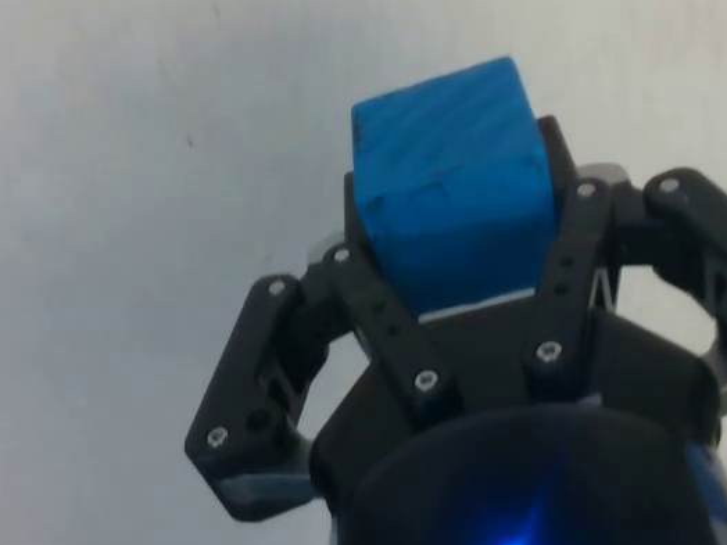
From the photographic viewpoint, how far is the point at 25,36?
0.388 m

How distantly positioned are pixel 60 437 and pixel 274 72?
316 millimetres

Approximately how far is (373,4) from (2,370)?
329 millimetres

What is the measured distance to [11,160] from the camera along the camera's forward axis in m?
0.430

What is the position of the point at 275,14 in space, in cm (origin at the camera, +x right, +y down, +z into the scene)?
(-4.0, -11.6, 38.4)

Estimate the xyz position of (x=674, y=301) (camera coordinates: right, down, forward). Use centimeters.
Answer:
(18.6, 1.8, 50.9)

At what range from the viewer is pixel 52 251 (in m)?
0.469

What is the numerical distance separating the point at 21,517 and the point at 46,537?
0.030 m

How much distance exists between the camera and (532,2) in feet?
1.260

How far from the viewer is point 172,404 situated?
0.556 m

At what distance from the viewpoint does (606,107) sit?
420 millimetres

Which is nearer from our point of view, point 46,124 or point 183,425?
point 46,124

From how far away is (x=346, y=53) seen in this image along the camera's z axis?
0.397 m

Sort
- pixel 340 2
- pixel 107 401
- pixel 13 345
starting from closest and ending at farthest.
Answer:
1. pixel 340 2
2. pixel 13 345
3. pixel 107 401

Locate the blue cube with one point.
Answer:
(454, 203)

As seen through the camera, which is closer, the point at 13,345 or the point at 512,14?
the point at 512,14

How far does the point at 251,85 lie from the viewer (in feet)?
1.333

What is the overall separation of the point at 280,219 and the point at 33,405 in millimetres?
228
